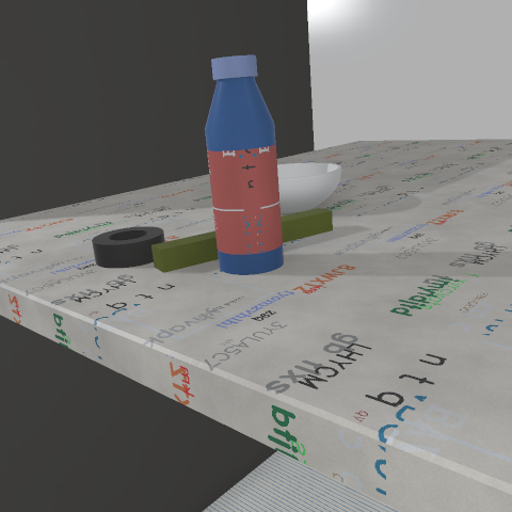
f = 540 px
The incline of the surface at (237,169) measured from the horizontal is 90°.
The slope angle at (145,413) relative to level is 90°.
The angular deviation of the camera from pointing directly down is 73°.
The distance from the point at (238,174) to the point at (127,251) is 11.6 centimeters.
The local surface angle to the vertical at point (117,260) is 0°.
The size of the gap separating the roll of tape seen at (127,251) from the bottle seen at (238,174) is 5.7 centimeters.
